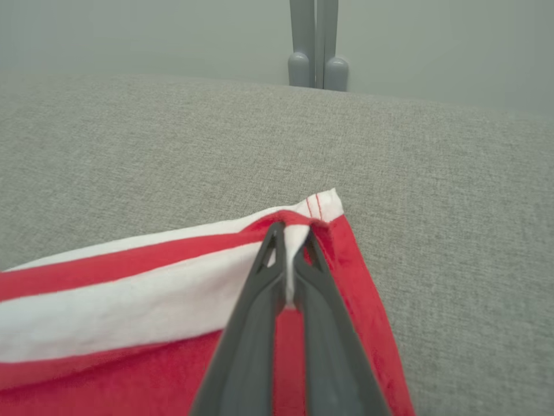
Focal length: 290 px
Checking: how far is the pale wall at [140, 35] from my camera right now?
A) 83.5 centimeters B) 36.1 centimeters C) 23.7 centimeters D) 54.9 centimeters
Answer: D)
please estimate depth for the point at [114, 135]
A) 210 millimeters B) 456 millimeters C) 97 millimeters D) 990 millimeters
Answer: A)
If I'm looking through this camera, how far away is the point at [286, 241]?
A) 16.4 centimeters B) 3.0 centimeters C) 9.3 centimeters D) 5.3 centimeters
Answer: C)
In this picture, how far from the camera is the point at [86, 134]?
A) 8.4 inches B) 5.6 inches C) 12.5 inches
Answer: A)
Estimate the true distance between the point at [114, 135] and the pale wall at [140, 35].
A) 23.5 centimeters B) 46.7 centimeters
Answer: B)
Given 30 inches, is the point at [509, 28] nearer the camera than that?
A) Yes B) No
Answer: A)
